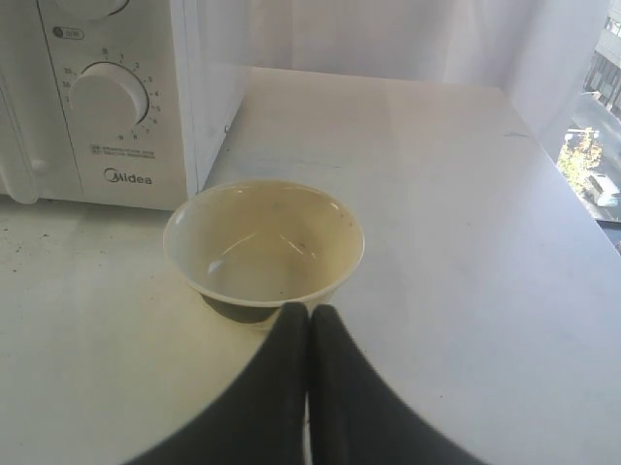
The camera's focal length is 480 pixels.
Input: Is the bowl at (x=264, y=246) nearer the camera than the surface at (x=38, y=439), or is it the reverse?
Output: surface at (x=38, y=439)
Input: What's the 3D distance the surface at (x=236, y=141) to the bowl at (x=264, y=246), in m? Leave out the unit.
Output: 0.182
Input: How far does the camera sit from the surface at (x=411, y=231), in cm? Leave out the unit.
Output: 41.6
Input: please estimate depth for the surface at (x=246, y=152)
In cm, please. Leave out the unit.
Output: 50.5
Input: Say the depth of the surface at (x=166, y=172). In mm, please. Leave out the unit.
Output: 371
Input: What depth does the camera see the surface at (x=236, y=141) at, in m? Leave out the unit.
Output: 0.521
